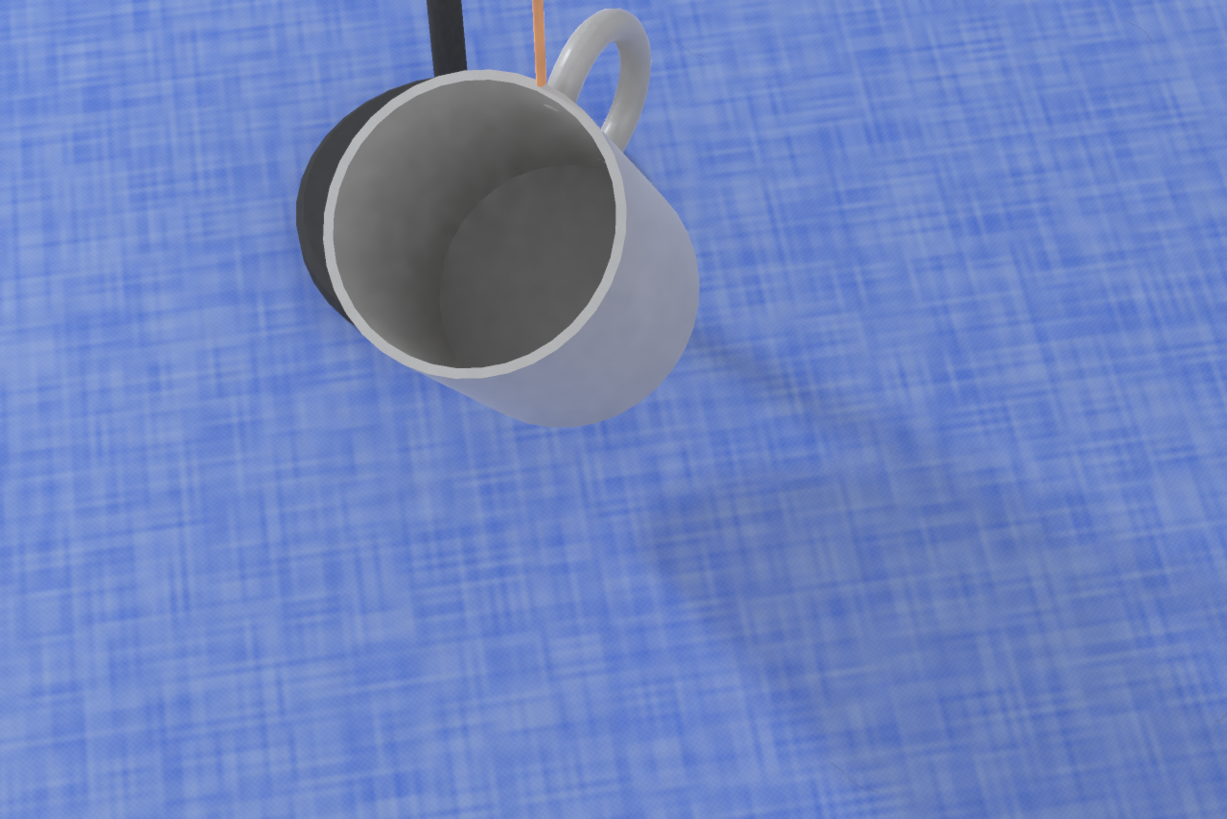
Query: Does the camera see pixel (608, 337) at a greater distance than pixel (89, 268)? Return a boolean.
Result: False
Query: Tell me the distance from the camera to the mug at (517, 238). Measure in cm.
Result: 80.1 centimeters
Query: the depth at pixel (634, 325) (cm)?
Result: 72.2 centimeters
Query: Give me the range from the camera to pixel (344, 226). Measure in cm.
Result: 71.1 centimeters
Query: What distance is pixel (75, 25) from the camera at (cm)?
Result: 94.2 centimeters
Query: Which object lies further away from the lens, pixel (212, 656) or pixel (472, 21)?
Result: Pixel (472, 21)
